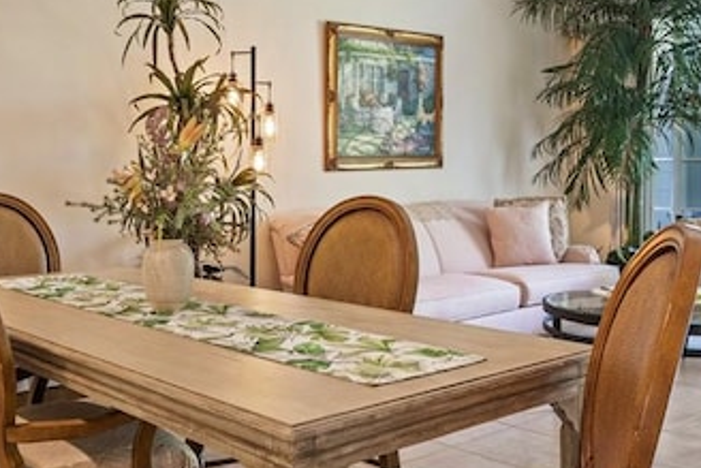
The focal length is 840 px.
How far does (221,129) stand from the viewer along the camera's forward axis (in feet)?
14.4

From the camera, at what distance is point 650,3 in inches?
231

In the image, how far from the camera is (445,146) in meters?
6.06

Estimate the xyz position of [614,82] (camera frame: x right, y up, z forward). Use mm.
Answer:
(1726, 1020, 5841)

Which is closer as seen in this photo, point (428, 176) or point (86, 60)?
point (86, 60)

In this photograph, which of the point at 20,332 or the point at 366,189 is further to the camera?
the point at 366,189

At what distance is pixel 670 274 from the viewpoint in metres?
1.45

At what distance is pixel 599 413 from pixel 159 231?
1112 mm

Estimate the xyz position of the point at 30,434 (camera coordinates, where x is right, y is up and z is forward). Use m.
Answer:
(-0.65, -0.41, 1.67)

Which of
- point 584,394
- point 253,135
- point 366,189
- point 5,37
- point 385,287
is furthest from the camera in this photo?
point 366,189

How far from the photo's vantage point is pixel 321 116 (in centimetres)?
513

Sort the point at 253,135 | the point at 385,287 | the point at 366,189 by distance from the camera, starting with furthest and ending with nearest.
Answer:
the point at 366,189, the point at 253,135, the point at 385,287

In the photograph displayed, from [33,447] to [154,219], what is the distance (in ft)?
2.02

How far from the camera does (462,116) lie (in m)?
6.21

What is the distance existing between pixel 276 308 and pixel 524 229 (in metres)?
3.54

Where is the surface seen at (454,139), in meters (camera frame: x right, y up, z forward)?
(0.72, 0.68, 6.14)

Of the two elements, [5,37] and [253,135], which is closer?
[5,37]

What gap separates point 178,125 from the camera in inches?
150

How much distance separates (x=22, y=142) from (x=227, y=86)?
1.02 m

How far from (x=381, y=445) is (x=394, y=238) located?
112 cm

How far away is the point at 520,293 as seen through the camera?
500cm

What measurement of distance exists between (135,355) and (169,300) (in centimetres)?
49

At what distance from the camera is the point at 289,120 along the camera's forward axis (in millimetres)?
4929
